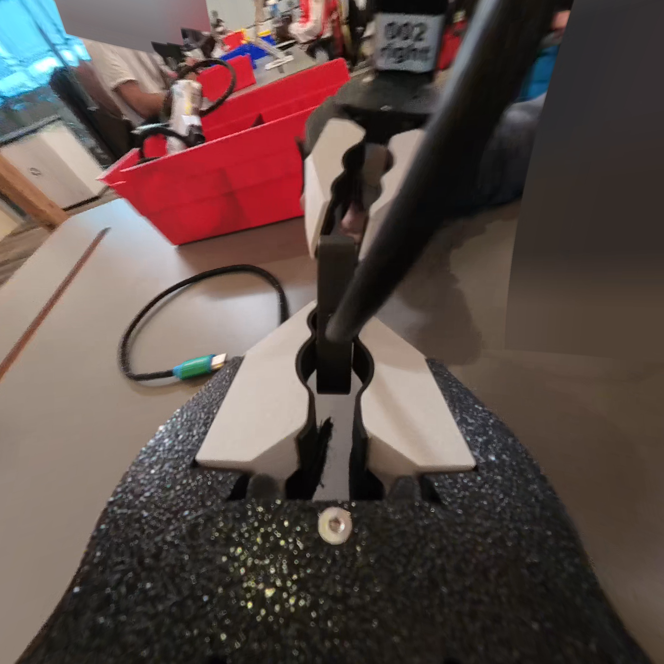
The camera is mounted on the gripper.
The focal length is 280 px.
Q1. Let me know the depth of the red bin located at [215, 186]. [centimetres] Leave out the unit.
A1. 31.6

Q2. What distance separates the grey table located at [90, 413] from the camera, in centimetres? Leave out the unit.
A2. 23.9

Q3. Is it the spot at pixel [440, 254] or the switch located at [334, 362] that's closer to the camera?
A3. switch located at [334, 362]

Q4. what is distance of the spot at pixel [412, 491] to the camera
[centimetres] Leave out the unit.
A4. 5.8

